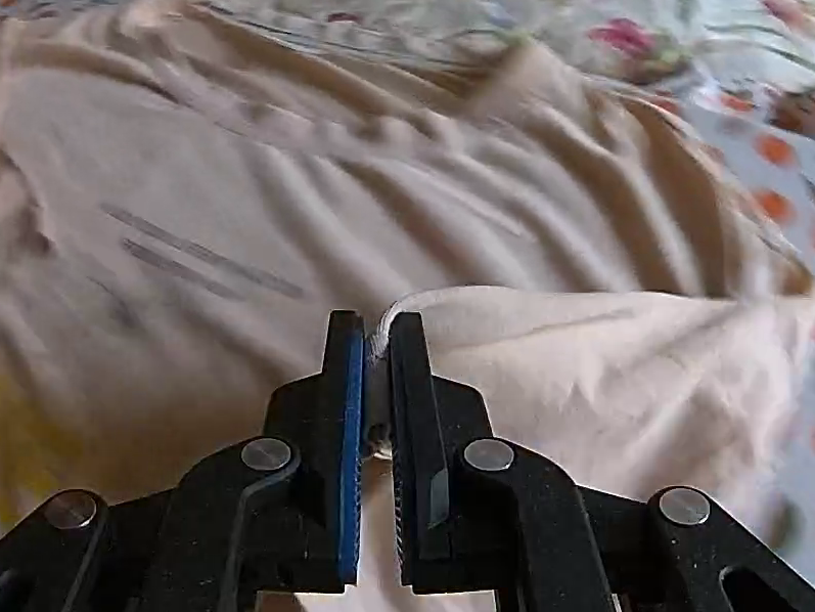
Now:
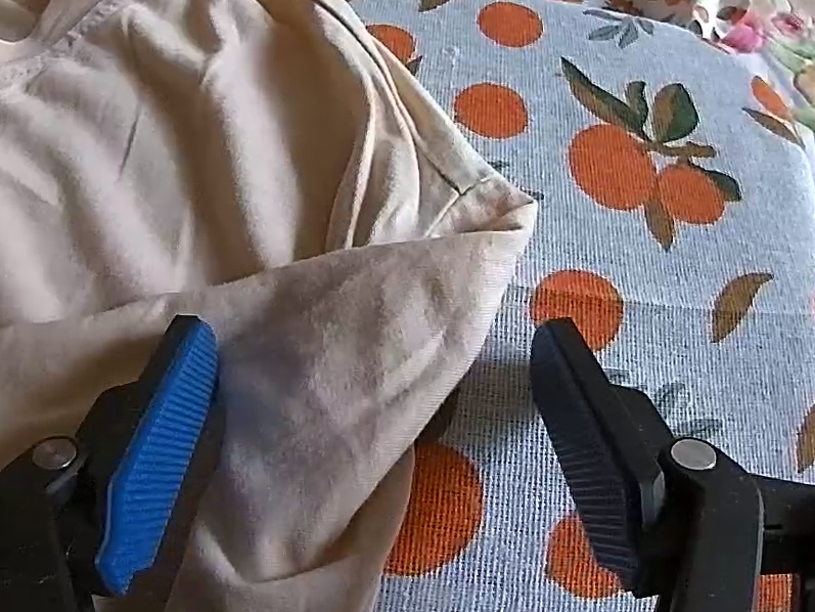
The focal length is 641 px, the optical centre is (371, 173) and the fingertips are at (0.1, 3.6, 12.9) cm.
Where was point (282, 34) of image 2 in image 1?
[655, 145]
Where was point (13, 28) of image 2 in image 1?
[436, 104]
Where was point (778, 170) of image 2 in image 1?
out of view
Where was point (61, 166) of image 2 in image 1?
[522, 210]
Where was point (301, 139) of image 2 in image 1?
[681, 214]
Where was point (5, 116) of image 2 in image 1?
[464, 173]
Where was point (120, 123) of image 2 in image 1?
[558, 187]
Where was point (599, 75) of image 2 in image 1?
out of view
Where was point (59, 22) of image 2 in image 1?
[487, 109]
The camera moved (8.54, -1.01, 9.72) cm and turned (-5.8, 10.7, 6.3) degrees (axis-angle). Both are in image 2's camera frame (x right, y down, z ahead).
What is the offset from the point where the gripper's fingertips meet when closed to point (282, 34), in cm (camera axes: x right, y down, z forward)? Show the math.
Match in image 1: (655, 145)
Lens distortion: too large to triangulate
Depth ≈ 15.4 cm
Right of the camera = (x - centre x) · depth / focal length = (282 - 371) · 15.4 / 641 = -2.1 cm
Down from the camera = (y - centre y) · depth / focal length = (34 - 173) · 15.4 / 641 = -3.3 cm
Offset = (right, down, depth) - fingertips = (-2.1, -3.3, 15.4) - (0.1, 3.6, 12.9) = (-2.2, -6.9, 2.5) cm
Between the fingers? no
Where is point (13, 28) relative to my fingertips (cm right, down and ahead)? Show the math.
Match in image 1: (436, 104)
Lens distortion: too large to triangulate
Depth ≈ 16.5 cm
Right of the camera ≈ -10.6 cm
Down from the camera ≈ -4.3 cm
Offset = (right, down, depth) - fingertips = (-10.6, -4.3, 16.5) - (0.1, 3.6, 12.9) = (-10.7, -7.9, 3.6) cm
Between the fingers? no
